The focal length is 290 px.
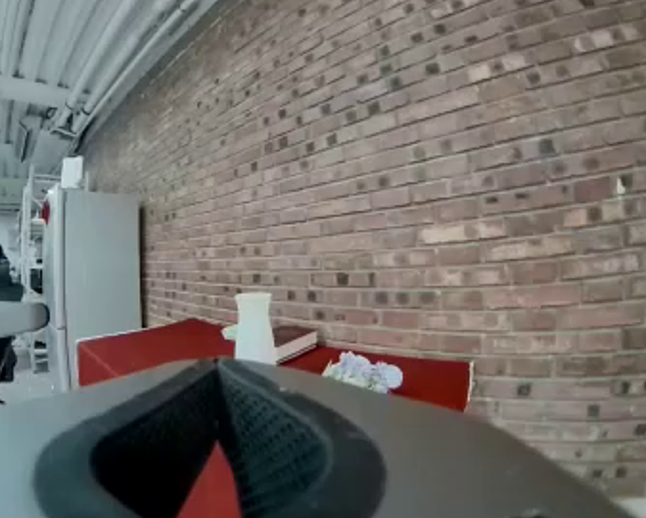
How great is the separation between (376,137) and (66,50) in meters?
2.651

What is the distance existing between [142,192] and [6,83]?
203.6 centimetres

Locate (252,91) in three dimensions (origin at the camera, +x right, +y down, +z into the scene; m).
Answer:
(-0.273, -0.737, 1.123)

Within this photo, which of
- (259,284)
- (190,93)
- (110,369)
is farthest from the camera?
(190,93)

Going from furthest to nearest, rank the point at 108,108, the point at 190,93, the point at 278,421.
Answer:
the point at 108,108 > the point at 190,93 > the point at 278,421

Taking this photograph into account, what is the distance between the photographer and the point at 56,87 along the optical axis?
171.9cm

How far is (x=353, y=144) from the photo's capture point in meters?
0.929

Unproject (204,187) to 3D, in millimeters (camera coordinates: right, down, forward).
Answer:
(-572, -354, 1311)

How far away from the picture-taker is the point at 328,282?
1.012 m

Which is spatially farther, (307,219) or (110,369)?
(307,219)

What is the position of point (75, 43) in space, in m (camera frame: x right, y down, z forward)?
(-1.868, -1.777, 1.362)

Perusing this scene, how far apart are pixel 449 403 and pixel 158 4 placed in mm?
2071

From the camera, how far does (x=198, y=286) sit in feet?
4.471

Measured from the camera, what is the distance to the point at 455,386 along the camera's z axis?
68.2 cm

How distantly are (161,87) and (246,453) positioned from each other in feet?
6.902

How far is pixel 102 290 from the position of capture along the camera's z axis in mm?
1347

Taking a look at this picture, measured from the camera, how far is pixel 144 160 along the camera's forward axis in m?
1.626

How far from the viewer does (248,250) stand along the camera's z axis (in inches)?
46.60

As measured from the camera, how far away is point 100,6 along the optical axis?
45.44 inches

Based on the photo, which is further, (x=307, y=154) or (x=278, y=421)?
(x=307, y=154)

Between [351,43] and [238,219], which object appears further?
[238,219]

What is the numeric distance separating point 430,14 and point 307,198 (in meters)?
0.728

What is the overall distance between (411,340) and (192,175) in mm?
1237
